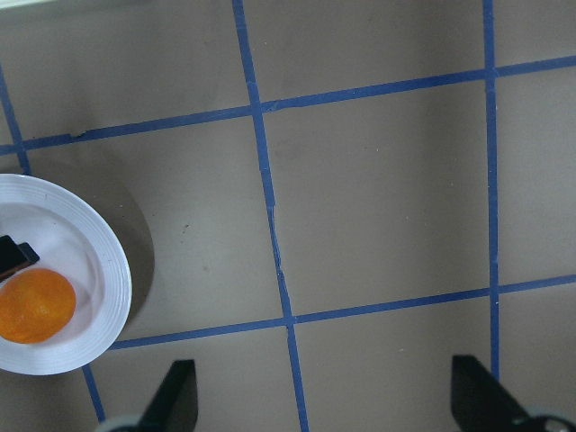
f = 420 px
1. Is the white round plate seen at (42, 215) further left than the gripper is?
Yes
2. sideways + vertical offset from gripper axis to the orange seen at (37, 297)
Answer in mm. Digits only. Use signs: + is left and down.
[257, 48]
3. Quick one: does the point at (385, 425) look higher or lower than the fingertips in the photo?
Lower
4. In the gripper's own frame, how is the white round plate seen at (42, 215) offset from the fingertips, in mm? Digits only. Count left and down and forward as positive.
[265, -28, 271]
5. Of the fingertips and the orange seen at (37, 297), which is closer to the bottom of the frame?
The fingertips
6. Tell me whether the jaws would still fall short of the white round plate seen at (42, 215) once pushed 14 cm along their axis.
Yes
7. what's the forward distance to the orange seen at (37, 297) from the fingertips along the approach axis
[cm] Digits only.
23.9
